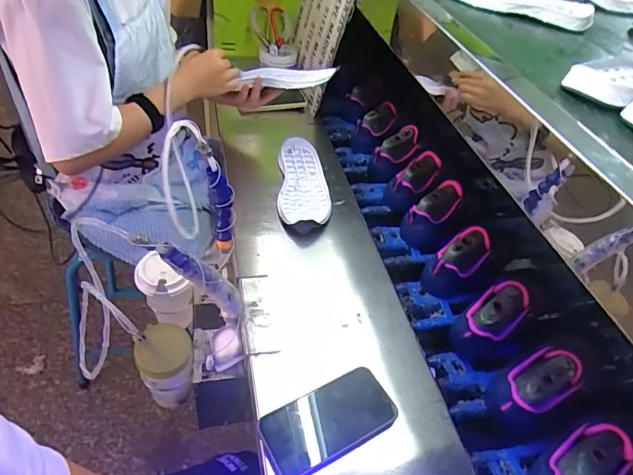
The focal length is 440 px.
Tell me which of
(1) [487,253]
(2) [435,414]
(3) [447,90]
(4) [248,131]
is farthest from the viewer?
(4) [248,131]

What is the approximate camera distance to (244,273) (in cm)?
70.0

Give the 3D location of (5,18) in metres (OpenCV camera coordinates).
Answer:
(-0.448, -0.315, 0.635)

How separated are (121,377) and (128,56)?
1008 mm

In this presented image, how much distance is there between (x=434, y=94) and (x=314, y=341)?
61.7 centimetres

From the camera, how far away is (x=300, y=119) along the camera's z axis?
117.3 centimetres

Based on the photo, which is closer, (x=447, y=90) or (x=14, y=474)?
(x=14, y=474)

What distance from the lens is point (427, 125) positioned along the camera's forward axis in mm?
1132

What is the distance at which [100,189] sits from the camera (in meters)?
0.866

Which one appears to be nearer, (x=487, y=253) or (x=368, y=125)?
(x=487, y=253)

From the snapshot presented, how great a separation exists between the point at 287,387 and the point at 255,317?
0.110 m

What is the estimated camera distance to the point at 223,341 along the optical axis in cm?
64.4

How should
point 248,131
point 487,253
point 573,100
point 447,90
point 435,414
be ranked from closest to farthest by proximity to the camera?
1. point 573,100
2. point 435,414
3. point 487,253
4. point 447,90
5. point 248,131

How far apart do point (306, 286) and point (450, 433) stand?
0.937ft

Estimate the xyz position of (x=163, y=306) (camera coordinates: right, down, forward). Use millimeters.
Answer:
(-250, 112, 718)

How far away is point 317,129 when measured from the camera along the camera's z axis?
110.9 cm

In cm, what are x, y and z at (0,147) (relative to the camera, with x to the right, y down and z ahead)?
(-75.3, -21.5, 104.9)

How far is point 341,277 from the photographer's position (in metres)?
0.714

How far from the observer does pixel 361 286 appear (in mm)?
706

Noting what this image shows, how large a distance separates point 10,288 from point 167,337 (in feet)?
4.183

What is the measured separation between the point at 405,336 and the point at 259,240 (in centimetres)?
28.8

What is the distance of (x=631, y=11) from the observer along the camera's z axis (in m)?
0.818

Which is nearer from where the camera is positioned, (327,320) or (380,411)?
(380,411)
